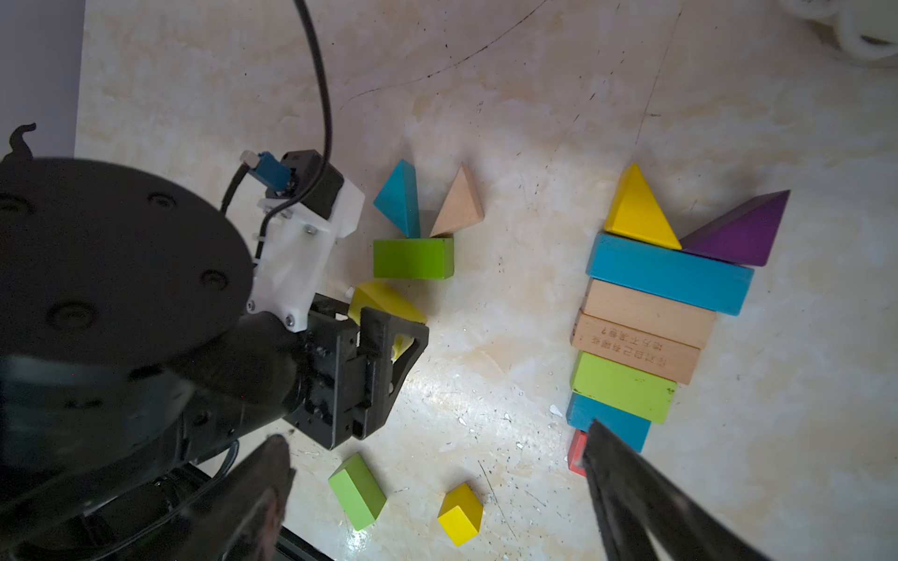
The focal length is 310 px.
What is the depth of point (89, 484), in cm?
10.7
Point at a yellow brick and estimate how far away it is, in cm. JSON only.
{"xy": [459, 517], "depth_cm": 25.3}
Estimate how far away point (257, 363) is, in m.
0.15
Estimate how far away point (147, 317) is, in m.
0.08
